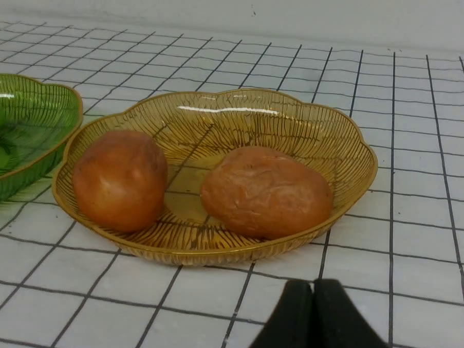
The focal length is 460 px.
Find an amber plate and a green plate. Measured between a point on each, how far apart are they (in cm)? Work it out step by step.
Amber plate: at (202, 124), depth ≈ 46.9 cm
Green plate: at (14, 157), depth ≈ 43.2 cm
Offset in the image plane ≈ 16.9 cm
Depth offset = 46.9 − 43.2 = 3.7 cm
Distance = √(offset in the image plane² + depth offset²) = √(16.9² + 3.7²) = 17.3 cm
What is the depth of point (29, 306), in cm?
29.5
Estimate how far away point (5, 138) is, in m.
0.461
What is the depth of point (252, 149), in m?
0.334
